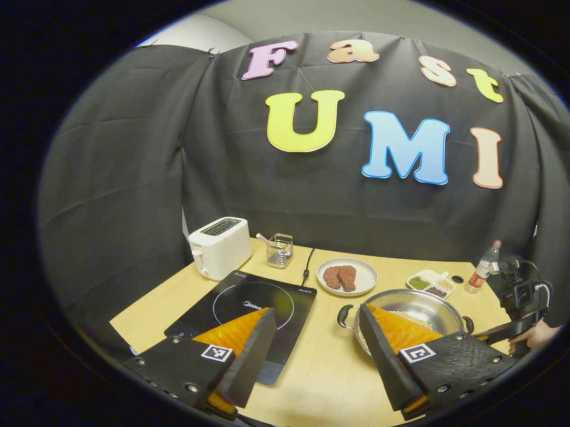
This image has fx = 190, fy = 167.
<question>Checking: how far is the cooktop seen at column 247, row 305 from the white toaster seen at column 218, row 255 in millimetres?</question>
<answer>~218 millimetres.</answer>
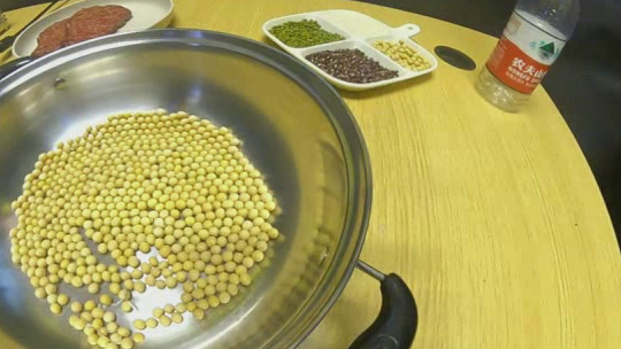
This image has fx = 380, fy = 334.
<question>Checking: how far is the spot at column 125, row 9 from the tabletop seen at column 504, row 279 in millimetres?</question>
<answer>~537 millimetres.</answer>
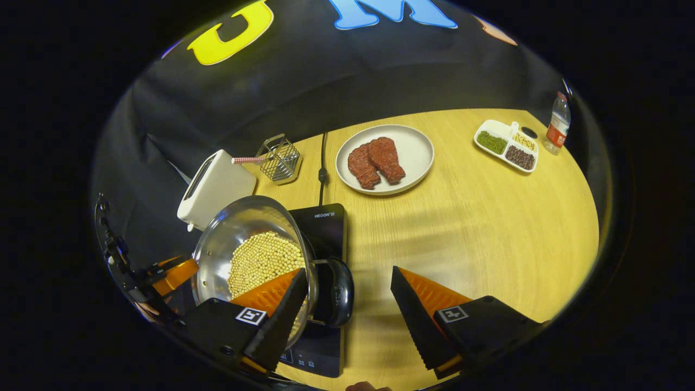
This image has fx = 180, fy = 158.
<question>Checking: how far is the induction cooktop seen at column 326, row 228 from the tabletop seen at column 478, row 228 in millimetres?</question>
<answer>~239 millimetres.</answer>
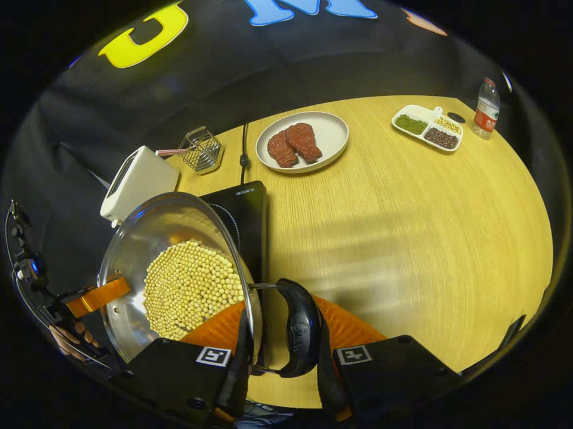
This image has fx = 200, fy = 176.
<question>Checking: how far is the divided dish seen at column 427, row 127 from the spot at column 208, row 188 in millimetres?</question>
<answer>~540 millimetres.</answer>
